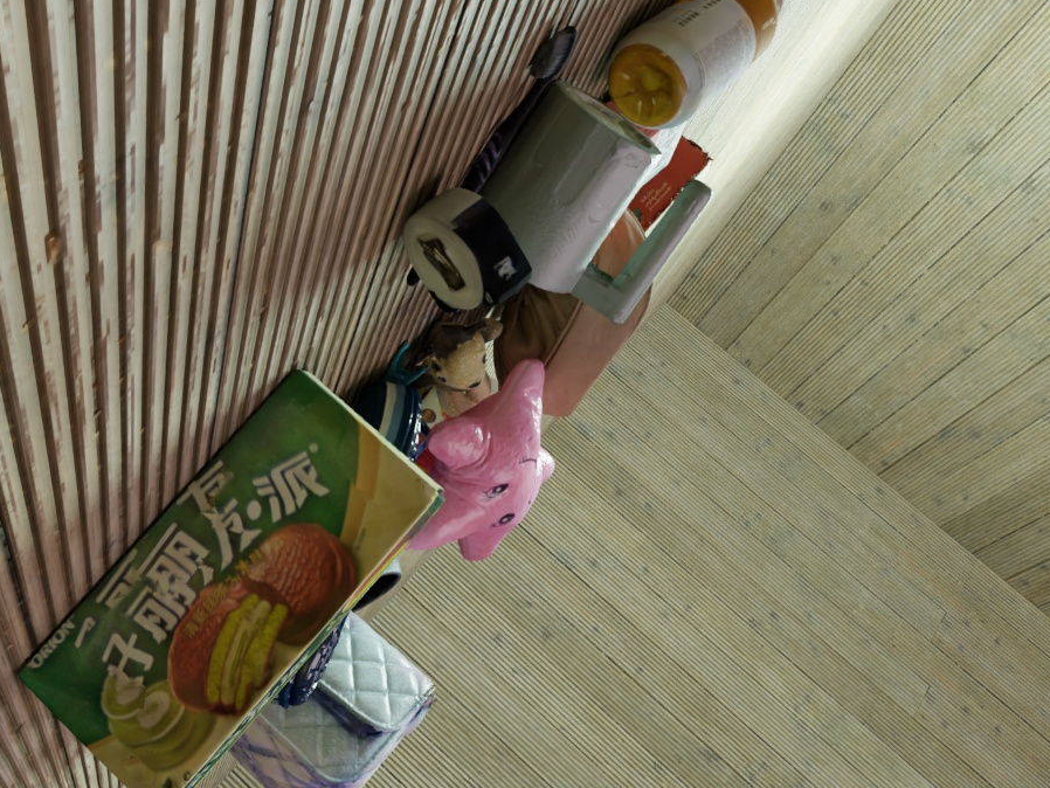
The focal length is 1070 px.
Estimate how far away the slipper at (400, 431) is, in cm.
75.0
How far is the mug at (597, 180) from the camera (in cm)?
66.2
